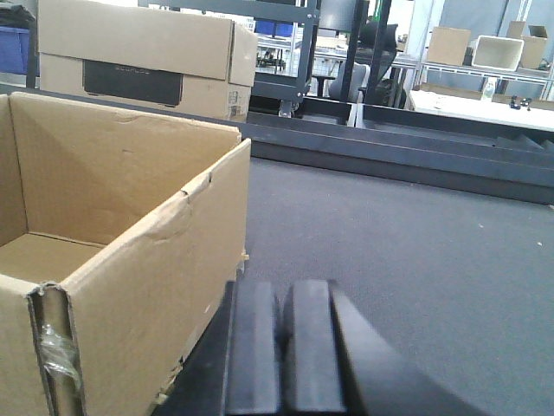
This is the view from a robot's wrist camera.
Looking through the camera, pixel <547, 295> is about 604 mm away.
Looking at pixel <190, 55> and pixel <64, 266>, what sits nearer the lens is pixel <64, 266>.
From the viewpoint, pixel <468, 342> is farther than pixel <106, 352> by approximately 245 mm.
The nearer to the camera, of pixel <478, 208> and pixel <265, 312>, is pixel <265, 312>.
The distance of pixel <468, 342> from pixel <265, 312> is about 489 mm.
